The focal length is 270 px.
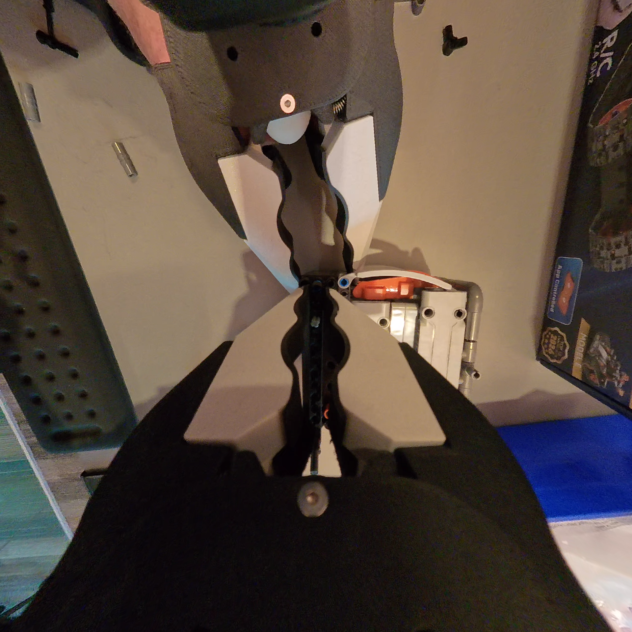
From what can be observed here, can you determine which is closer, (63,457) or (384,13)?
(384,13)

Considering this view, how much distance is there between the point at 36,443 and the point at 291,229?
7.263 ft

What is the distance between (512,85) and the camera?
19.5 cm

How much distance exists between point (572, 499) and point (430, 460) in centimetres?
21.7

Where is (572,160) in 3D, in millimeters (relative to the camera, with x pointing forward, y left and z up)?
(205, -198, 120)

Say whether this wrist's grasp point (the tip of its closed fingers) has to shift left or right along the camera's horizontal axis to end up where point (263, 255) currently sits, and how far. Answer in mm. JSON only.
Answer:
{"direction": "left", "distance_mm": 31}

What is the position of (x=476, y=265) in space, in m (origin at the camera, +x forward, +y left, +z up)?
(0.231, -0.140, 0.044)

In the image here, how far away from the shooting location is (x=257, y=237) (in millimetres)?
146

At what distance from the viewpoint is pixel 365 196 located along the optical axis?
14.0 cm

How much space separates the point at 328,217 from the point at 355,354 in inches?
6.51

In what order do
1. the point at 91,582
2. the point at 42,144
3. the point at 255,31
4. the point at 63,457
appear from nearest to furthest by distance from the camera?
the point at 91,582
the point at 255,31
the point at 42,144
the point at 63,457

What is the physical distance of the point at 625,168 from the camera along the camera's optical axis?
0.545 feet

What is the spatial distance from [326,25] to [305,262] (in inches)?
5.99

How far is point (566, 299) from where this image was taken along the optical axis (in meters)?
0.21

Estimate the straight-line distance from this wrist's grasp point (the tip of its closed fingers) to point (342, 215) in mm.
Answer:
45

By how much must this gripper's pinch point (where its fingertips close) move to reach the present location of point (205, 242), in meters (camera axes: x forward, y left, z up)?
(0.079, 0.097, 0.049)

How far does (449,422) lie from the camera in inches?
2.67

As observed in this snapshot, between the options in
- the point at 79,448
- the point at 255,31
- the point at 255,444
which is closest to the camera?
the point at 255,444

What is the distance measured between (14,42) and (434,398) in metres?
0.36

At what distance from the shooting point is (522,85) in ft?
0.64

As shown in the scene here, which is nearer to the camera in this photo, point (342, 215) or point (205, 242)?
point (342, 215)

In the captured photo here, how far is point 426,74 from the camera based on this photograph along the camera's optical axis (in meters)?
0.20

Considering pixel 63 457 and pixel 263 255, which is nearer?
pixel 263 255

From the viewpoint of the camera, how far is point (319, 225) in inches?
8.86

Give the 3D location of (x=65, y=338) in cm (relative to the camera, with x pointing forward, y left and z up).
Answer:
(23.6, 22.3, -2.0)

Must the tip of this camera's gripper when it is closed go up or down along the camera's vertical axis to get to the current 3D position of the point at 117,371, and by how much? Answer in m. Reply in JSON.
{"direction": "down", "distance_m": 0.070}
